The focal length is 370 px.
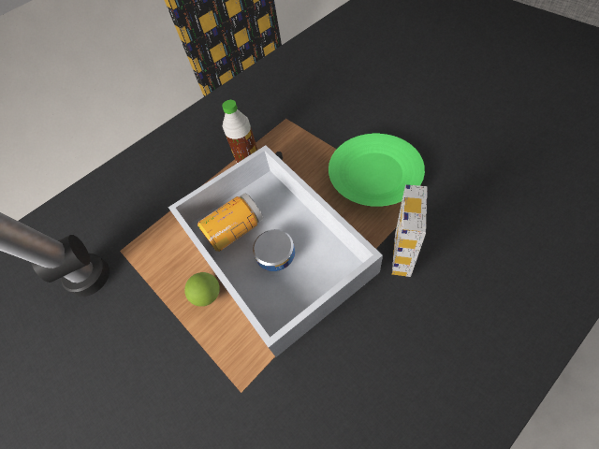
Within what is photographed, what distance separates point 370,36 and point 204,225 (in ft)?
2.726

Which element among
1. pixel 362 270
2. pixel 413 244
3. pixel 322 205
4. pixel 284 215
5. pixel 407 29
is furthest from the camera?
pixel 407 29

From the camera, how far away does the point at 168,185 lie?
36.40 inches

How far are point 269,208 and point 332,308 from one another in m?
0.282

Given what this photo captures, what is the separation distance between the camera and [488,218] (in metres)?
0.772

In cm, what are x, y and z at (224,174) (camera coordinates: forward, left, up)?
(82.1, 16.9, 11.2)

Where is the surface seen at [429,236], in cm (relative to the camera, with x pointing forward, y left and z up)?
(76.6, -27.1, -2.4)

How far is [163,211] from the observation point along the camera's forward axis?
882mm

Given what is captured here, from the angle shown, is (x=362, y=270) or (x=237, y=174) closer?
(x=362, y=270)

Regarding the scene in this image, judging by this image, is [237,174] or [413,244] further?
[237,174]

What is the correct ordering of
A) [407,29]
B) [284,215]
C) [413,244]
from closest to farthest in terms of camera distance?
[413,244], [284,215], [407,29]

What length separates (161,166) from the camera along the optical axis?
0.963 meters

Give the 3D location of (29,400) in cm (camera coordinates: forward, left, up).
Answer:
(68.3, 50.3, -32.9)

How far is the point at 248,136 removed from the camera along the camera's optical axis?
2.764 feet

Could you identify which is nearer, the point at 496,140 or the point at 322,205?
the point at 322,205

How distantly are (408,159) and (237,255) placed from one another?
1.488ft

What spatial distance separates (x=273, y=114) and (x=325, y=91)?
0.541 feet

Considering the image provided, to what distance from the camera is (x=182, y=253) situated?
0.813 meters

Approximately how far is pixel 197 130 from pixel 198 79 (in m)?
1.339

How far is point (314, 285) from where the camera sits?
733 mm

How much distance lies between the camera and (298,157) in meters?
0.922

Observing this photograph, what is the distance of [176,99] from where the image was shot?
8.572 ft

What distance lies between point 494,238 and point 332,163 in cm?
38.3
